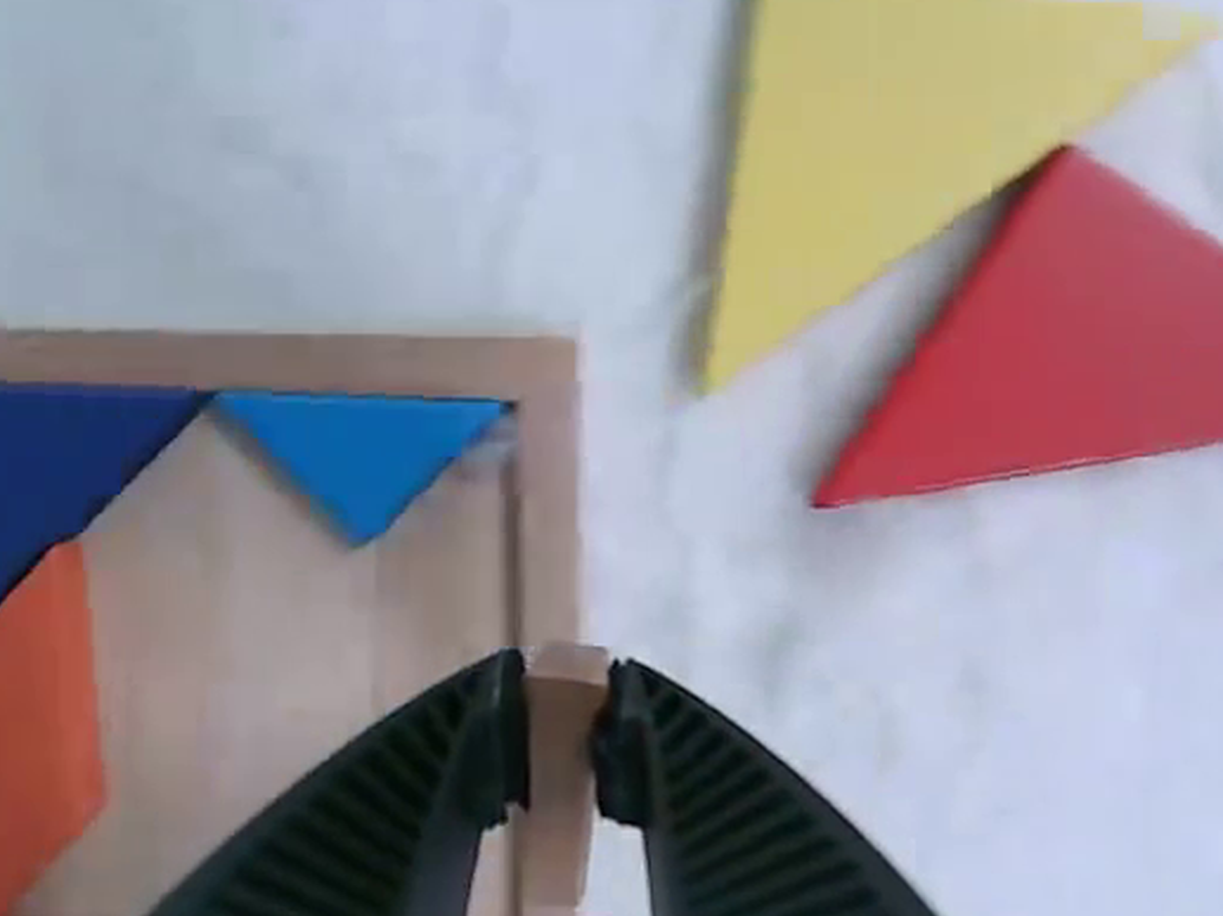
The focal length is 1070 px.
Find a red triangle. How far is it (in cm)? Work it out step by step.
Location: (1086, 342)
Opposite edges: (1034, 177), (1081, 465)
Span in the image = √((1081 - 1034)² + (465 - 177)²) = 292 px
Actual span ≈ 4.6 cm
Depth = focal length × actual span / span in the image = 1070 × 4.6 / 292 = 16.9 cm
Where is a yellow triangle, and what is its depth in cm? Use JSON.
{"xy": [883, 128], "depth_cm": 17.0}
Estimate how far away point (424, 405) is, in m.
0.182
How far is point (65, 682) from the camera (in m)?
0.192
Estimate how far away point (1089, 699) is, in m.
0.184
